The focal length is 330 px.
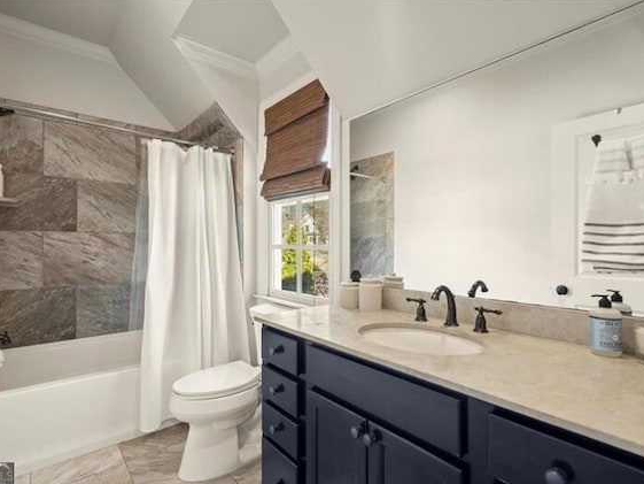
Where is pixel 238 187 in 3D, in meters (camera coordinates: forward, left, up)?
(2.38, 0.62, 0.40)

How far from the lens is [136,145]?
106 inches

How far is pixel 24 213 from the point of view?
7.45 ft

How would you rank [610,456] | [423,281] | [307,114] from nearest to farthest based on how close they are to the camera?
[610,456] → [423,281] → [307,114]

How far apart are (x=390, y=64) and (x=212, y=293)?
1.72m

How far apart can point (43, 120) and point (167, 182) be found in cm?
120

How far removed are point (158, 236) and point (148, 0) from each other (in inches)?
55.0

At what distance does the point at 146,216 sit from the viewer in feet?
6.98

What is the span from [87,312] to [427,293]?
2.55 m

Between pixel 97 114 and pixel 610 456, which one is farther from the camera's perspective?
pixel 97 114

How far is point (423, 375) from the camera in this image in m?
0.79

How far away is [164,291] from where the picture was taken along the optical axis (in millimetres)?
2057

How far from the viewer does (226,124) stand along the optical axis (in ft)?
7.83

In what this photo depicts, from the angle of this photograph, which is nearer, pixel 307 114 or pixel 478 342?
pixel 478 342

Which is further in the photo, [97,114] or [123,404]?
[97,114]

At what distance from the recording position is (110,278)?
2620 mm

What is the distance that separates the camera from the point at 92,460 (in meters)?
1.77

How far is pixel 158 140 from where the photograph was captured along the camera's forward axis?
2.12m

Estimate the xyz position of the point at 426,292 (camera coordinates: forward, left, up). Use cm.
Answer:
(137, -43, -21)

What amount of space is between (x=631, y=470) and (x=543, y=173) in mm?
819

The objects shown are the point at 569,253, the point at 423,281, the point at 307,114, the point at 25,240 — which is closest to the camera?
the point at 569,253

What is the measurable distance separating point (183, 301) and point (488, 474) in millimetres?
1931

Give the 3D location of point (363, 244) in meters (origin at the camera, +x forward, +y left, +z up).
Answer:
(1.61, -0.20, -0.01)
